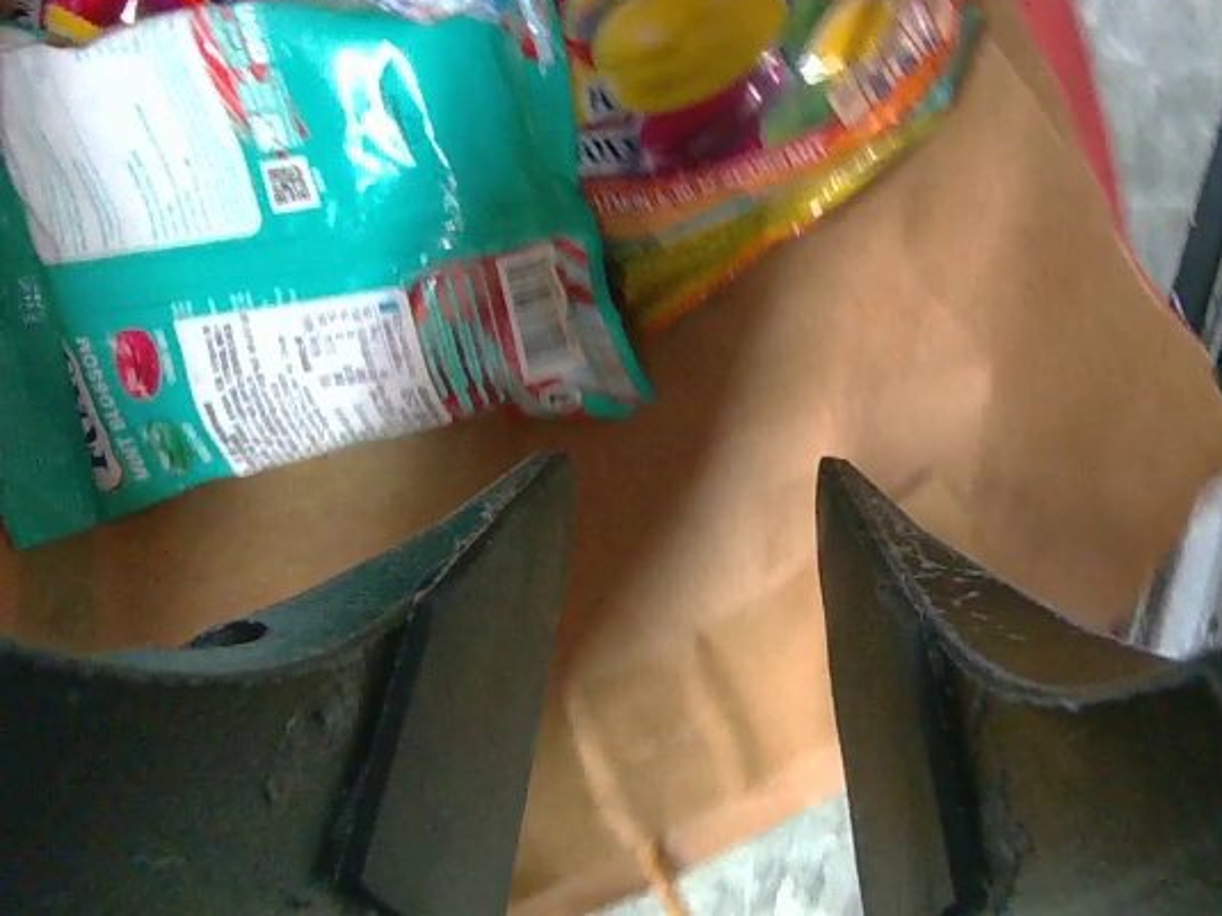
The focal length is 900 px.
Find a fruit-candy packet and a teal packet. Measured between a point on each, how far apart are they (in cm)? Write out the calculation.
Fruit-candy packet: pixel (764, 49), depth ~ 21.5 cm
Teal packet: pixel (298, 220), depth ~ 21.8 cm
Difference across the image ~ 12.1 cm
Depth difference = 21.8 - 21.5 = 0.3 cm
Straight-line distance = sqrt(difference across the image**2 + depth difference**2) = sqrt(12.1**2 + 0.3**2) = 12.1 cm
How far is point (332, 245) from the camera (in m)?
0.220
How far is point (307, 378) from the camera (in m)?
0.226
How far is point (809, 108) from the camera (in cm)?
21.8
